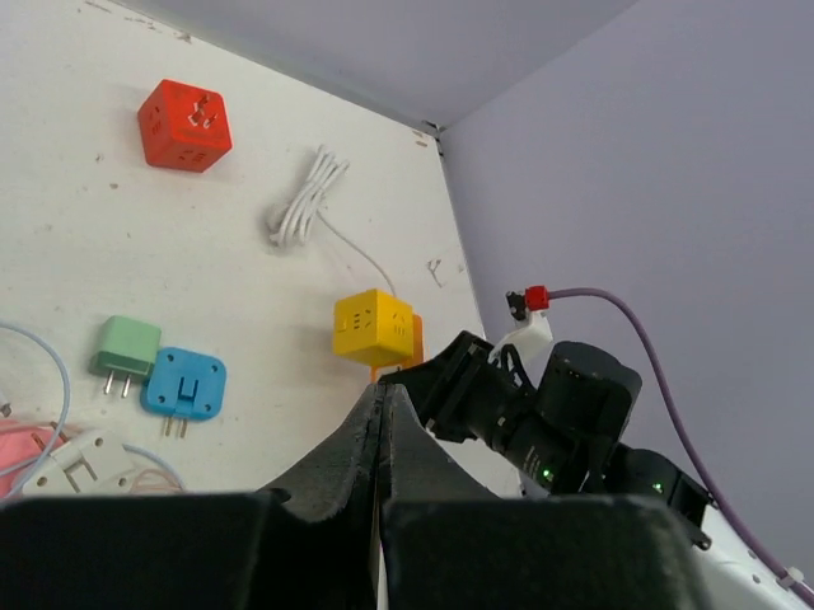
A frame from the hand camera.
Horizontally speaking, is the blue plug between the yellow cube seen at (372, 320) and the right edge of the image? no
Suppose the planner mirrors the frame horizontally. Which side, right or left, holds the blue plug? right
